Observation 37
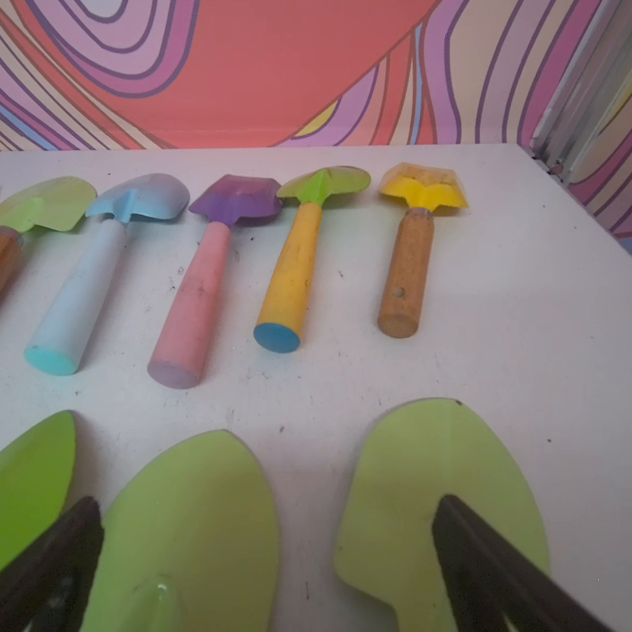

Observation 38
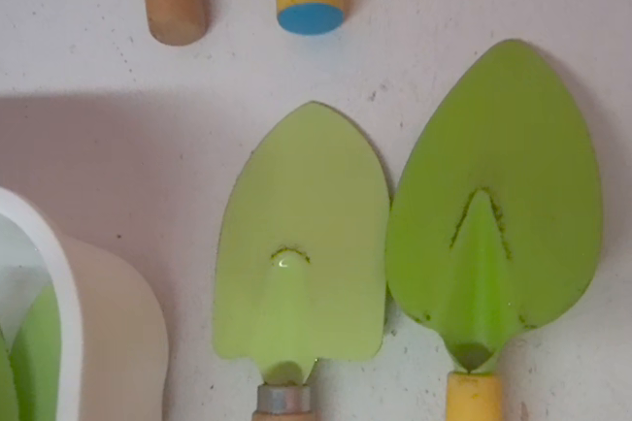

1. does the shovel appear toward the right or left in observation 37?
left
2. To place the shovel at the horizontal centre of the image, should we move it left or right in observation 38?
left
